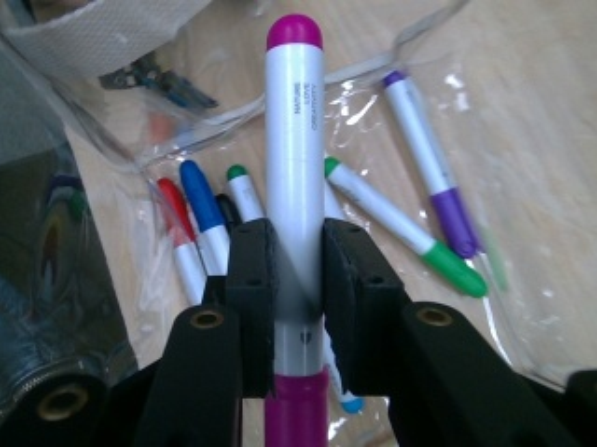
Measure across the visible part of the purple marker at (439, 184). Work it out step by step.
Real size ≈ 13.1 cm
Opposite edges: (394, 73), (469, 256)
Apparent size = √((469 − 394)² + (256 − 73)²) = 198 px
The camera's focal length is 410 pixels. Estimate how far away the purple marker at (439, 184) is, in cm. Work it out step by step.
Depth = focal length × real size / apparent size = 410 × 13.1 / 198 = 27.1 cm
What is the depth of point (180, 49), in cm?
29.4
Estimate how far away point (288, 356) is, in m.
0.10
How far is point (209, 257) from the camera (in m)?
0.26
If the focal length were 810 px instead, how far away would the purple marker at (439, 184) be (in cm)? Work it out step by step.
Depth = focal length × real size / apparent size = 810 × 13.1 / 198 = 53.6 cm
